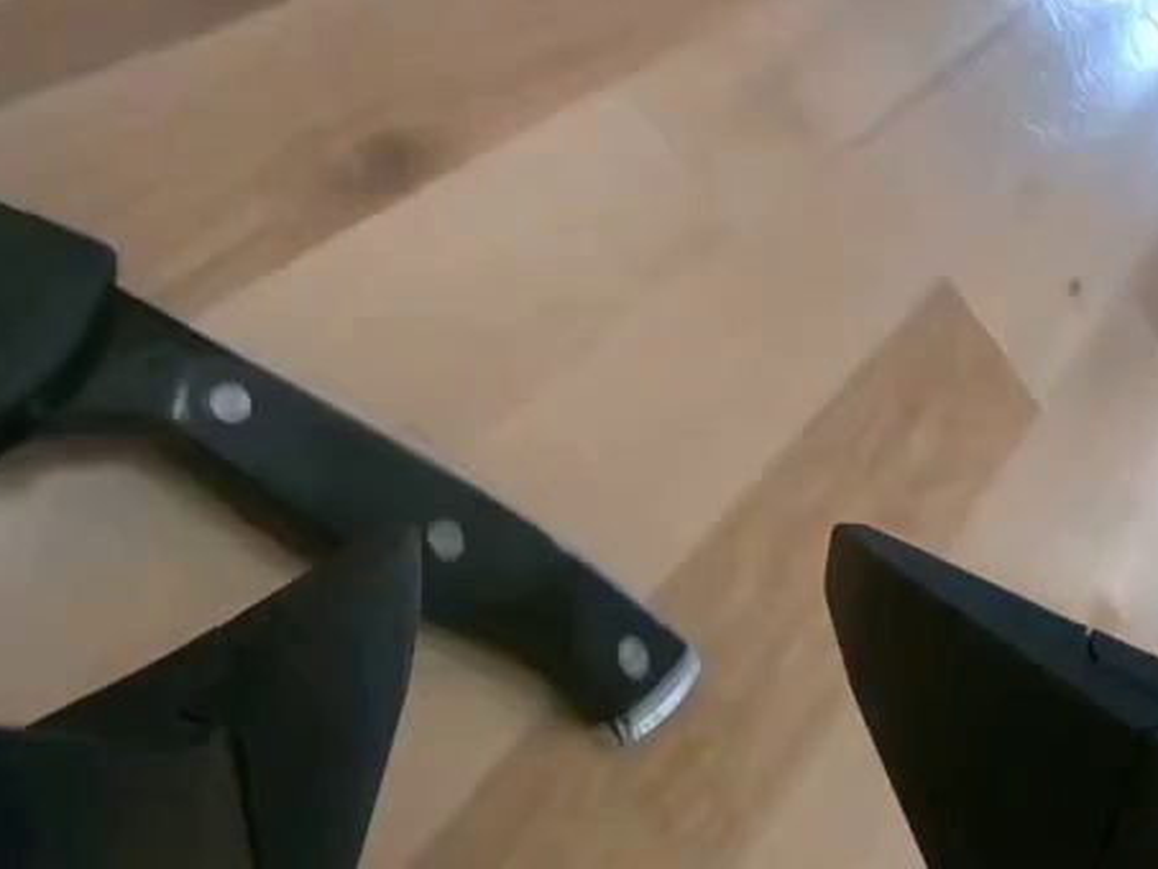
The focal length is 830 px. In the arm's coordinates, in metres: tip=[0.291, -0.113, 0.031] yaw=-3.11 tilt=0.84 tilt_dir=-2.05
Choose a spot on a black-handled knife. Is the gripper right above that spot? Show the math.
Black-handled knife: at (200, 430)
Spot straight below the gripper: (542, 592)
Error right in the image: about -0.053 m
Error up in the image: about 0.019 m
Image right, in the arm's axes = (cos(yaw), sin(yaw)) = (cos(-3.11), sin(-3.11)) = (-1.000, -0.032)
Image up, in the arm's axes = (-sin(yaw), cos(yaw)) = (0.032, -1.000)
Move = error right * image right + error up * image up = -0.053 * (-1.000, -0.032) + 0.019 * (0.032, -1.000) = (0.054, -0.017) m
Target = tip + move = (0.291, -0.113) + (0.054, -0.017) = (0.345, -0.130) m
Distance to move = sqrt(0.054^2 + (-0.017)^2) = 0.057 m
Lined up (within 0.02 m)? 0.057 >= 0.02, so no
